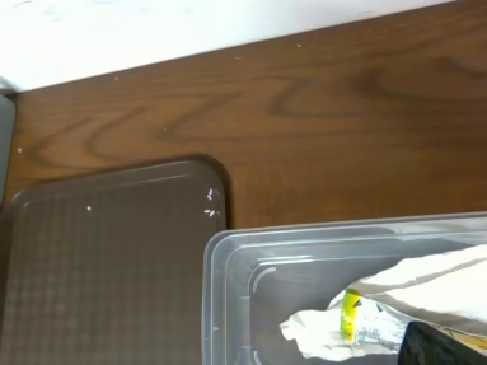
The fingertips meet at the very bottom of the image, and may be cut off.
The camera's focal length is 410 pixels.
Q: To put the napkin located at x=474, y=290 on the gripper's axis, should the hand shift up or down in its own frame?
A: Down
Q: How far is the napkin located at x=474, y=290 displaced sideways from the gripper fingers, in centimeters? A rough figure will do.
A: Right: 22 centimeters
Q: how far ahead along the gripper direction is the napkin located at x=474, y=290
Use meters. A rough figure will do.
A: ~0.19 meters
